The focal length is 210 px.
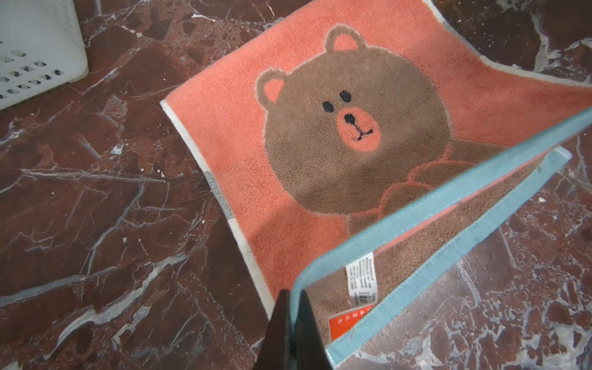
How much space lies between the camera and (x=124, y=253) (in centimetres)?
17.6

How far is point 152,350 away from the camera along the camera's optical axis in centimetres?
16.0

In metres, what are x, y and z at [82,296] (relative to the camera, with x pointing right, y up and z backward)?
(-0.175, -0.086, -0.170)

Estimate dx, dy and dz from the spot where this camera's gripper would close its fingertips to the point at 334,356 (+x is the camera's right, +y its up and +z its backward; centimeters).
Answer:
(2.9, -6.6, -5.6)

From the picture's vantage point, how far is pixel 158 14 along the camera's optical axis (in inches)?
8.86

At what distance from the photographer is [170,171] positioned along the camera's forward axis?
18.8cm

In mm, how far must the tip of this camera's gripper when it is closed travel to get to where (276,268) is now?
75

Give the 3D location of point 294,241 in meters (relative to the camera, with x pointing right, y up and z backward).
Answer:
(-0.001, -0.043, -0.168)

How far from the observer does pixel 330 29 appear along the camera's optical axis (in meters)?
0.204

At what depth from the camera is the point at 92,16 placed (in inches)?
8.98

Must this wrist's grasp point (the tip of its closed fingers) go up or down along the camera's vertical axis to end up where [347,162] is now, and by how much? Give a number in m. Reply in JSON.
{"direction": "up", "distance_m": 0.067}

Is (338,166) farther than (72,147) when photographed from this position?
No

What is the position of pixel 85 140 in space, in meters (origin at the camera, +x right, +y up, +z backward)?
(-0.200, 0.039, -0.198)

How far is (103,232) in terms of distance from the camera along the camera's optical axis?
180 mm

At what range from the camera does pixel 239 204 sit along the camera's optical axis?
178 mm

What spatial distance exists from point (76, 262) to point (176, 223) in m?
0.089

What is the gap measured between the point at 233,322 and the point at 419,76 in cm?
25.2

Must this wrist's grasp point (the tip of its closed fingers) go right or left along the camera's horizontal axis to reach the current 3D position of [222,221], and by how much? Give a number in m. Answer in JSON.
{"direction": "left", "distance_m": 0.061}

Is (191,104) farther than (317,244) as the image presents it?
Yes

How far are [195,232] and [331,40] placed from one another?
0.208m

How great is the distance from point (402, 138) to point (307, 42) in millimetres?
125

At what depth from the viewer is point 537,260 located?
161 millimetres

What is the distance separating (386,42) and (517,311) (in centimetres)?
23.4

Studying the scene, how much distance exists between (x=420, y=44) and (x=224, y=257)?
25.6 centimetres
